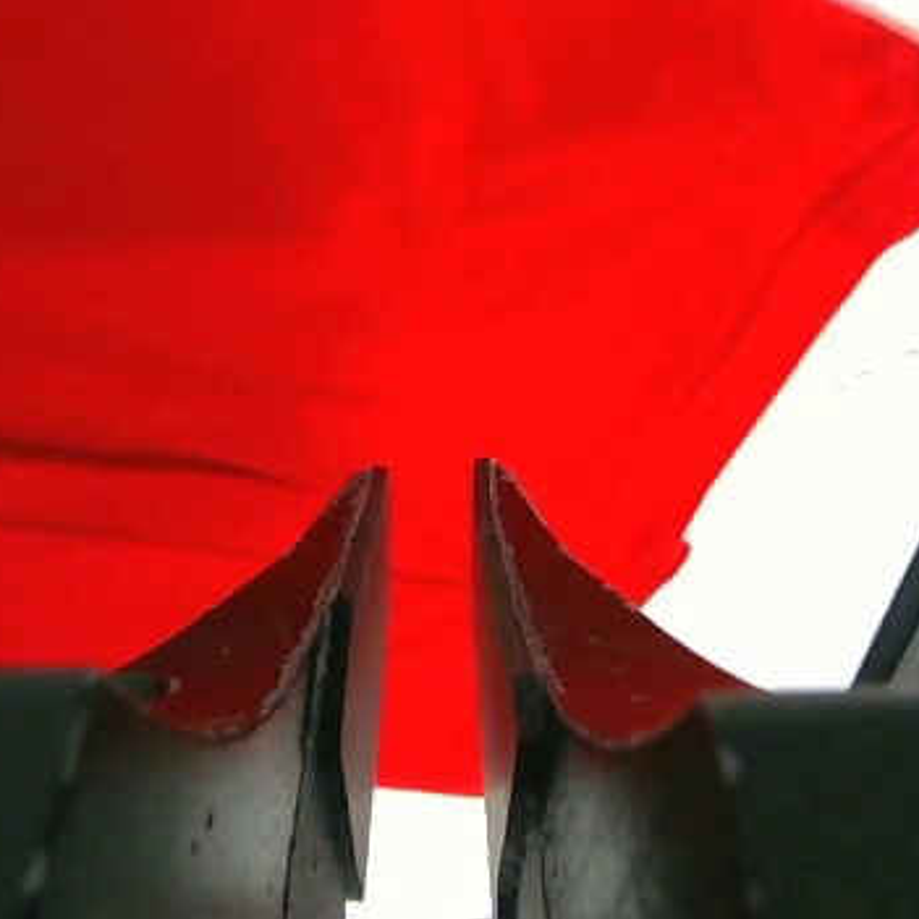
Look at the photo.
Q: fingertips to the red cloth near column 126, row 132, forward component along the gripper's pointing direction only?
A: About 52mm along the axis.
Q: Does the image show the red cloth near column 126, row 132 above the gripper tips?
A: Yes.
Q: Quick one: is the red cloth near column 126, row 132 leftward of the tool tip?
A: Yes
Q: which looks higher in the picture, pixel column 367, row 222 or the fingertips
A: Pixel column 367, row 222 is higher in the picture.
